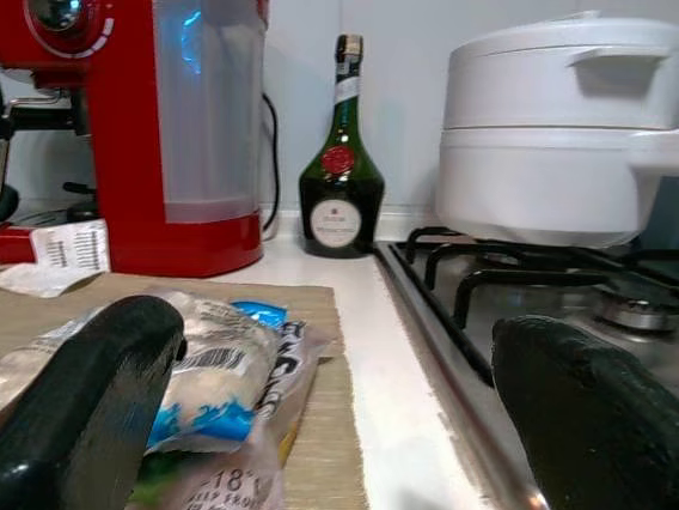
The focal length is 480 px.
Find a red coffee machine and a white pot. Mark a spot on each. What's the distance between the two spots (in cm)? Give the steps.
Red coffee machine: at (161, 74), depth ≈ 40.7 cm
White pot: at (548, 186), depth ≈ 38.1 cm
Difference in the image plane ≈ 32.9 cm
Depth difference = 40.7 - 38.1 = 2.6 cm
Straight-line distance = √(difference in the image plane² + depth difference²) = √(32.9² + 2.6²) = 33.0 cm
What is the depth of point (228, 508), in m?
0.12
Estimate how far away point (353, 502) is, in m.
0.16
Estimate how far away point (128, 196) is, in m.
0.43
